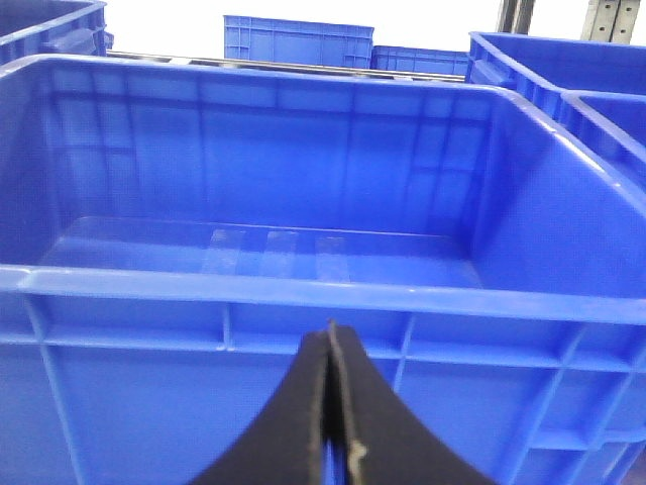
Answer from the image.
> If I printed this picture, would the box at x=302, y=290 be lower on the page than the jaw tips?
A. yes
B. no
B.
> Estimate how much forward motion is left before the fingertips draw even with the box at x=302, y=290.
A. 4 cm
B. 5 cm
B.
